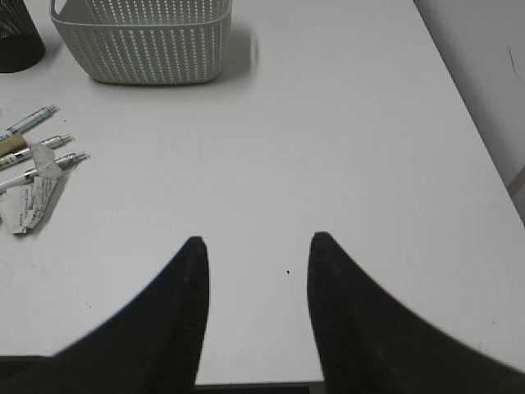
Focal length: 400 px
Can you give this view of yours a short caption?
Mostly clear white table with clutter at left

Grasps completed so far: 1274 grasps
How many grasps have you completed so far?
I have completed 1274 grasps so far.

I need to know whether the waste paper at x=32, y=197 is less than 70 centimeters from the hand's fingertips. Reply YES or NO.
YES

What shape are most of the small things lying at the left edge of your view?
Long and thin

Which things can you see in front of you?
Grey basket, dark container, pen-like sticks, crumpled scrap, white table

